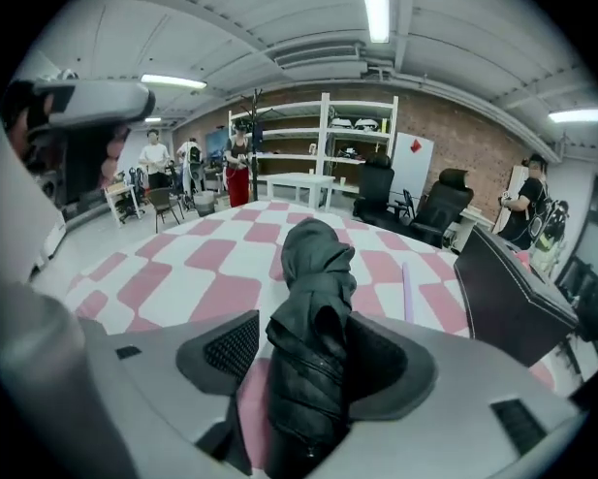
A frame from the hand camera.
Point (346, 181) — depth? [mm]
2470 millimetres
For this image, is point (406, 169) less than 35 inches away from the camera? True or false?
False
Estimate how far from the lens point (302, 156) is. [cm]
222.1 centimetres
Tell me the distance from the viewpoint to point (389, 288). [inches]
6.6 inches
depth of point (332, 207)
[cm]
267.8 centimetres
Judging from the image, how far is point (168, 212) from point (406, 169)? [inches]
179.3 inches
